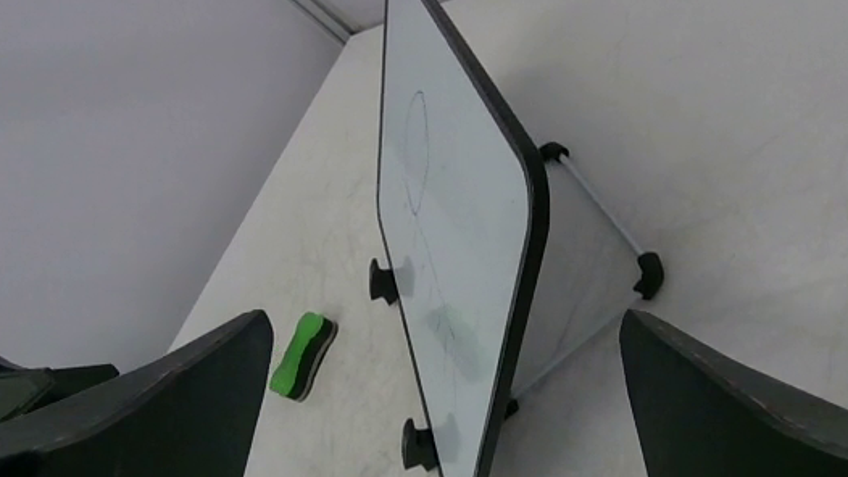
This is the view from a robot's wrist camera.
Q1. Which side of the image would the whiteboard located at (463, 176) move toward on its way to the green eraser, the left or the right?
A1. left

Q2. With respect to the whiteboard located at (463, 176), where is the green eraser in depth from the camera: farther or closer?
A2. farther

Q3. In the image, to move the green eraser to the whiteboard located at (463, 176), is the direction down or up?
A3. up

